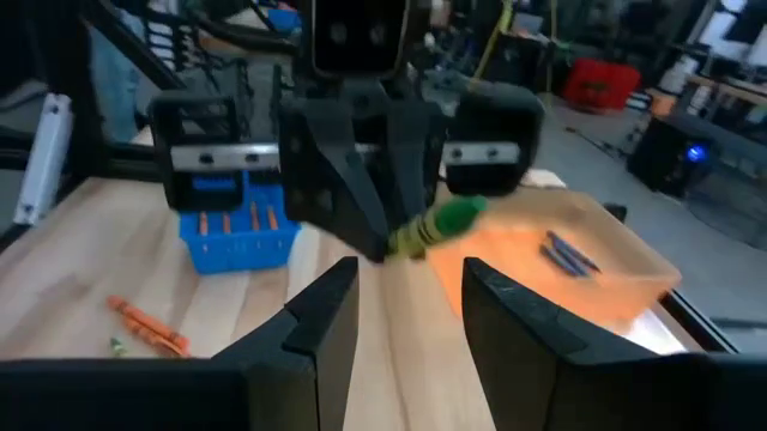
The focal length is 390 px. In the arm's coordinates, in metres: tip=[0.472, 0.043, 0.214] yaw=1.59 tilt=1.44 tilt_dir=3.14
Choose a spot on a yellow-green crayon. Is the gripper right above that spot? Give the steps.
Yellow-green crayon: at (446, 222)
Spot straight below the gripper: (418, 278)
Gap right in the image ~ 0.004 m
Gap up in the image ~ 0.003 m
Image right, in the arm's axes = (cos(yaw), sin(yaw)) = (cos(1.59), sin(1.59)) = (-0.019, 1.000)
Image up, in the arm's axes = (-sin(yaw), cos(yaw)) = (-1.000, -0.019)
Move = gap right * image right + gap up * image up = 0.004 * (-0.019, 1.000) + 0.003 * (-1.000, -0.019) = (-0.003, 0.004) m
Goal = tip + move = (0.472, 0.043) + (-0.003, 0.004) = (0.469, 0.047) m
Length of the move = sqrt((-0.003)**2 + 0.004**2) = 0.005 m
Lined up (within 0.02 m)? 0.005 < 0.02, so yes
